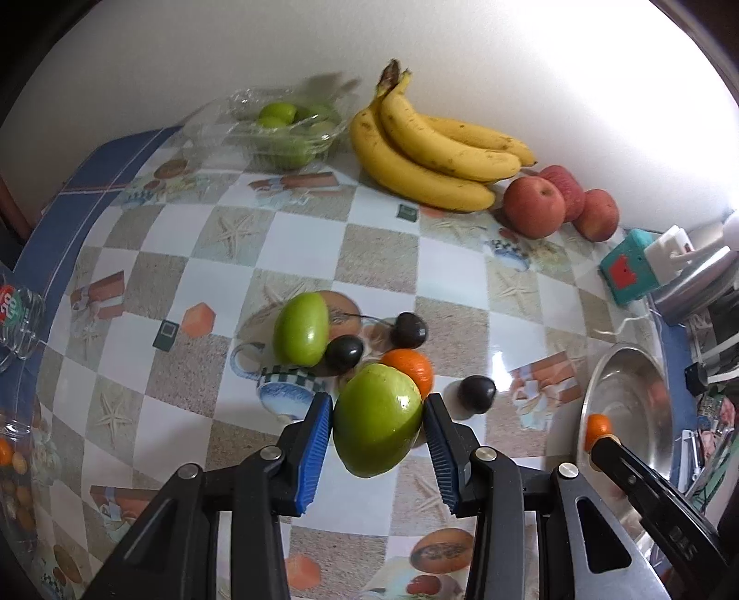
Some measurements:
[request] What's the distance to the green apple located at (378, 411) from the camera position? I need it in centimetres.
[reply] Around 10.7 centimetres.
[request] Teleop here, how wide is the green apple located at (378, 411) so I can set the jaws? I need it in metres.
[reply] Around 0.036 metres.
